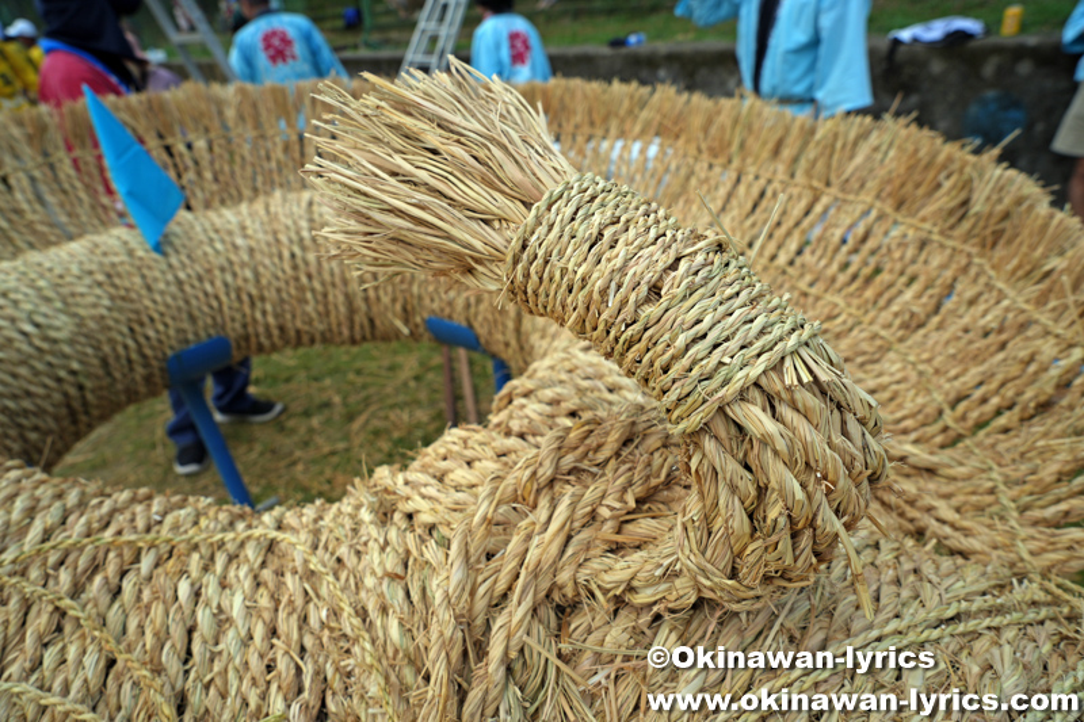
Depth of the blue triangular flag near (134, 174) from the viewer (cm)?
156.4 cm
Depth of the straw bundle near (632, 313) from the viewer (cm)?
79.9 cm
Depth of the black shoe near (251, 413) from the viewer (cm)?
270.9 cm
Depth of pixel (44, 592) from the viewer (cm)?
95.2 cm
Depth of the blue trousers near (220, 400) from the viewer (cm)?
263.9 cm
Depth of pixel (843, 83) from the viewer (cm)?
246.5 cm
